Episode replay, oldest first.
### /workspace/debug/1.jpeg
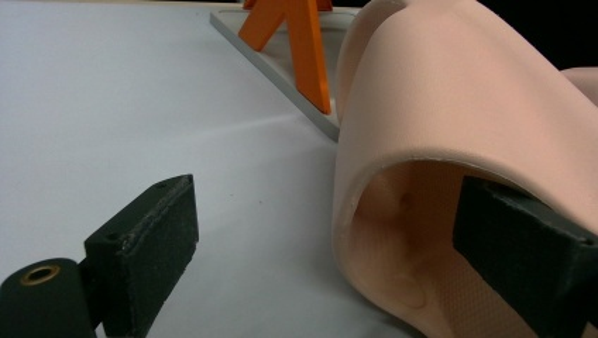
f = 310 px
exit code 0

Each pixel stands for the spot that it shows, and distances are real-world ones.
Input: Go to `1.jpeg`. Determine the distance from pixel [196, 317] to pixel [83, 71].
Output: about 211 mm
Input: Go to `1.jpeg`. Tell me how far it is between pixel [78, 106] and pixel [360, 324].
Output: about 214 mm
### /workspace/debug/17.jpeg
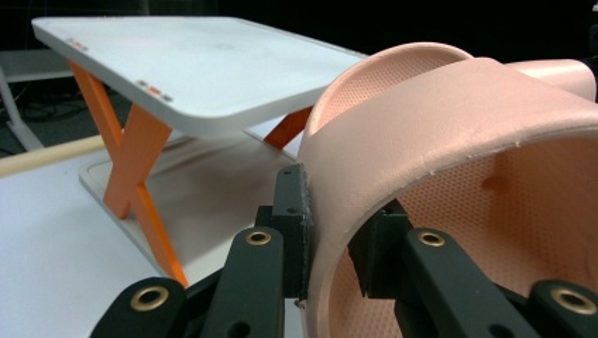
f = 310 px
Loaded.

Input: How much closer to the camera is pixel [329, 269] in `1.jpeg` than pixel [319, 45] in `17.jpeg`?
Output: 202 mm
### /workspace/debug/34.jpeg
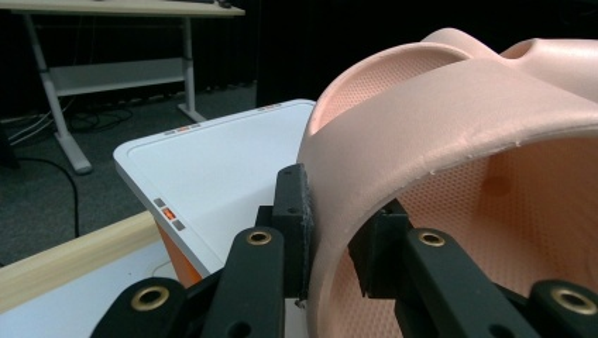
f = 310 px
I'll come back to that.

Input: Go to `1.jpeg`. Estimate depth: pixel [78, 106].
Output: about 200 mm
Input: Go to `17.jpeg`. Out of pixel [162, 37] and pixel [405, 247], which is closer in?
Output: pixel [405, 247]
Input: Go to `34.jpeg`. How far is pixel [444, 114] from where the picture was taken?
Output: about 78 mm
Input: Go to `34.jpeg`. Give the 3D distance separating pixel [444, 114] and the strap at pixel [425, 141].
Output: about 11 mm
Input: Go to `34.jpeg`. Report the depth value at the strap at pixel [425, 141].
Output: about 74 mm
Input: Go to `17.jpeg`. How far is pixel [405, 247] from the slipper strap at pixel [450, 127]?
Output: about 31 mm
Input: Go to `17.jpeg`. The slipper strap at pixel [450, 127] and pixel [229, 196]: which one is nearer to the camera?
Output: the slipper strap at pixel [450, 127]
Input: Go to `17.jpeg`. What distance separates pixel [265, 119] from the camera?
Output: about 186 mm
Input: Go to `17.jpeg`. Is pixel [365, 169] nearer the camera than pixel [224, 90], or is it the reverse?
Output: pixel [365, 169]
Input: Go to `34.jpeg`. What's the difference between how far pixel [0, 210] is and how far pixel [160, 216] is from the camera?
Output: about 1039 mm
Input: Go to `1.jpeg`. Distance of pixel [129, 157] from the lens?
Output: about 177 mm
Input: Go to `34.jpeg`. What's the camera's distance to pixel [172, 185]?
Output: about 222 mm
